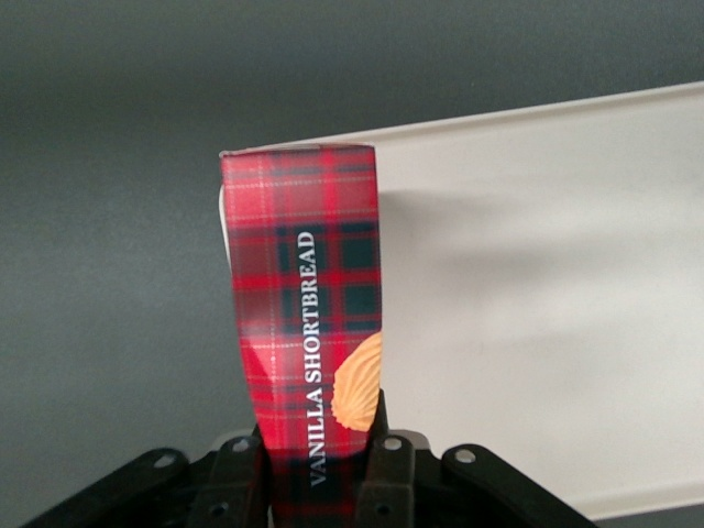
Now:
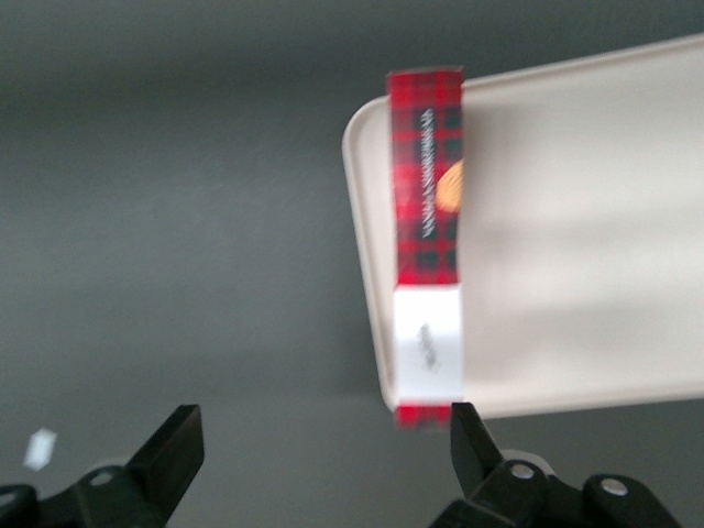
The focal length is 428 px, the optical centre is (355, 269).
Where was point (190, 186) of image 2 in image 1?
[12, 252]
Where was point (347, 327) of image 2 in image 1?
hidden
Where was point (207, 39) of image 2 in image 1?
[33, 57]
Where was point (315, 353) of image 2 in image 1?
hidden
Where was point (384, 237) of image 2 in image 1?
hidden
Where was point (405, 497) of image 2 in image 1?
out of view
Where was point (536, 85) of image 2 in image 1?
[459, 134]
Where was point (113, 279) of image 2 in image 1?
out of view
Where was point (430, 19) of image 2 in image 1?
[330, 50]
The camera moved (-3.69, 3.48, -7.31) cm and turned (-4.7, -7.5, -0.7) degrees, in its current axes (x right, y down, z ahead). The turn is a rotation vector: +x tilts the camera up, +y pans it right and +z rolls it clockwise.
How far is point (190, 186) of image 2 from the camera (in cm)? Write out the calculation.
In image 1: (12, 252)
Lens distortion: small
With the camera's turn undone = (12, 252) rotated by (4.7, 7.5, 0.7) degrees = (94, 216)
Parallax in x = 94 − 190 = -96 px
Pixels from centre = 94 − 355 = -261 px
Depth = (focal length × move right − pixels from centre × move ahead) ÷ parallax = (428 × (-3.69) − (-261) × (-7.31)) ÷ (-96) = (-1579.32 − 1907.91) ÷ (-96) = -3487.23 ÷ (-96) = 36.3 cm
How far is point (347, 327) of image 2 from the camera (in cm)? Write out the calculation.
In image 1: hidden, so can't triangulate
Depth ≈ 36.7 cm
